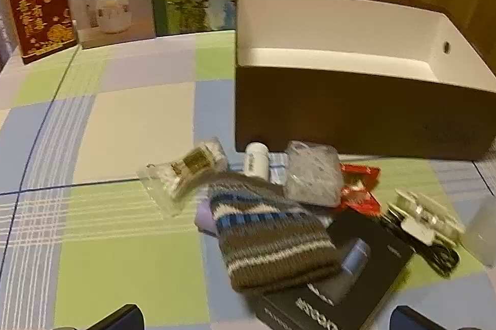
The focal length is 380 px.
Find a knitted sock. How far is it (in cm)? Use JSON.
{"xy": [275, 246], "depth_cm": 29.0}
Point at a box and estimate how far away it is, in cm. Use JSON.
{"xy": [322, 317], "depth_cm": 27.4}
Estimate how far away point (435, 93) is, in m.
0.36
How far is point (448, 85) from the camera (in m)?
0.35
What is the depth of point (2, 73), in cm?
53.0
